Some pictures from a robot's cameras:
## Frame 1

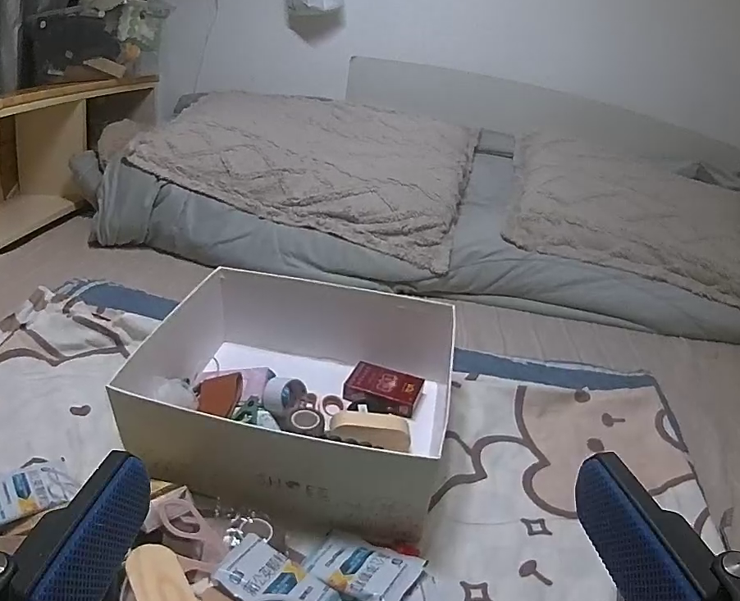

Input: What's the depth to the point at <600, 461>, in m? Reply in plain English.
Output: The depth is 0.100 m.
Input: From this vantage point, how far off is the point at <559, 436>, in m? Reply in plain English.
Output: The point at <559, 436> sits about 0.581 m away.
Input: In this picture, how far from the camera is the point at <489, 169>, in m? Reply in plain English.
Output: 1.142 m, roughly.
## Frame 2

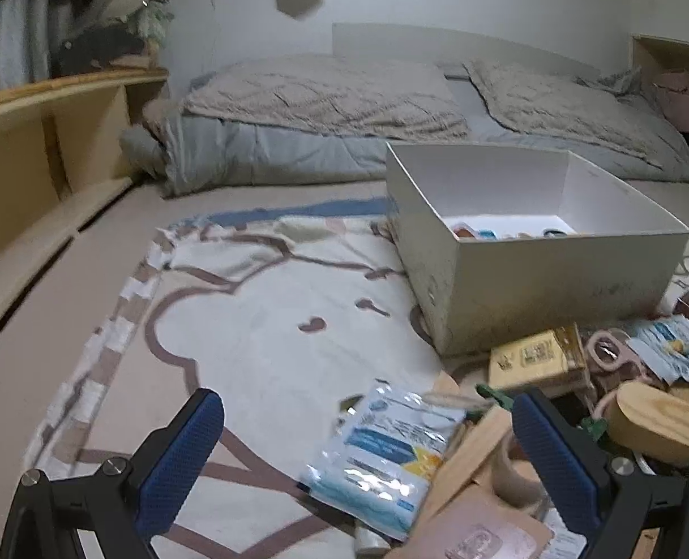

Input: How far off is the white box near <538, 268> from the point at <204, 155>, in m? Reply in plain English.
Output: That's roughly 0.645 m.
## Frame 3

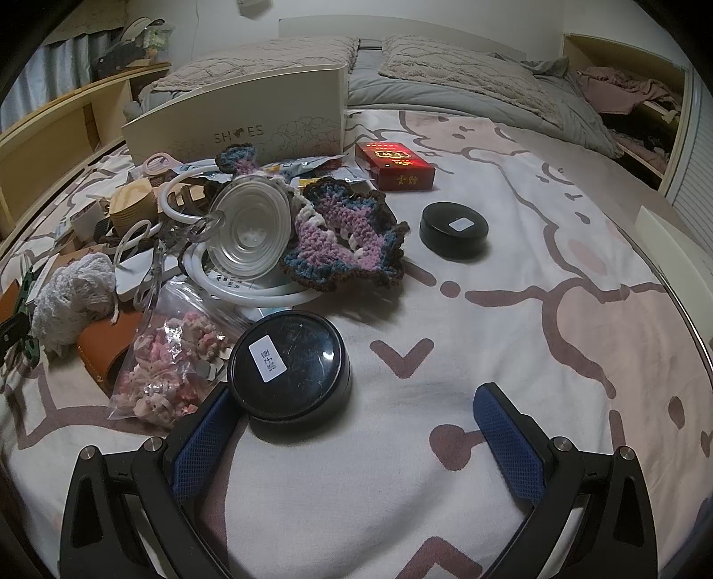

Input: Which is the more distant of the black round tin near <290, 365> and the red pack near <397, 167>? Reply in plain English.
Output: The red pack is further away.
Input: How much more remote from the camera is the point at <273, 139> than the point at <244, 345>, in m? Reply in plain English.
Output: The gap is 0.160 m.
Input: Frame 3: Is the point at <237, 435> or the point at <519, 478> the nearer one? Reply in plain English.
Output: It looks like the point at <519, 478> is nearer.
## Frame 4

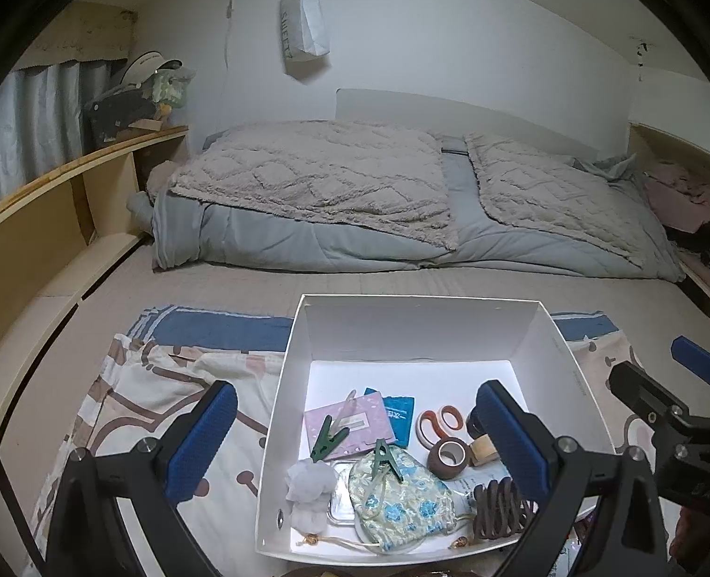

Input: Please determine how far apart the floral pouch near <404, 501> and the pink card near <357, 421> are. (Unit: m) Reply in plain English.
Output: approx 0.105 m
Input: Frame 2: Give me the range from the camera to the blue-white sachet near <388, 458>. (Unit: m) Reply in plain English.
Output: Somewhere near 0.175 m.
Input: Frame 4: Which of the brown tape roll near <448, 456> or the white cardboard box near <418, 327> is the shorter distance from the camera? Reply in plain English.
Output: The brown tape roll, by the look of it.
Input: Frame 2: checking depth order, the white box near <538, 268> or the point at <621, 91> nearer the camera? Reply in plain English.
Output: It looks like the white box near <538, 268> is nearer.
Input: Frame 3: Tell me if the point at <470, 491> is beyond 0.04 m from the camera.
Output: Yes.
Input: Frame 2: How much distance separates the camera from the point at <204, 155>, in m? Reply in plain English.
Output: 0.643 m or so.
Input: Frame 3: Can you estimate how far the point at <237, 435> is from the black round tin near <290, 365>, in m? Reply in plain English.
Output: About 0.037 m, straight-line.
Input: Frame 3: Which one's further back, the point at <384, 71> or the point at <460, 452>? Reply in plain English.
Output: Farther: the point at <384, 71>
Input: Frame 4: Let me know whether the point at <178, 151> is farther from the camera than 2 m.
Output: No.
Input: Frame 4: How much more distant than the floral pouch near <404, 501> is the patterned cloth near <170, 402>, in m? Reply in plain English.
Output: 0.081 m.
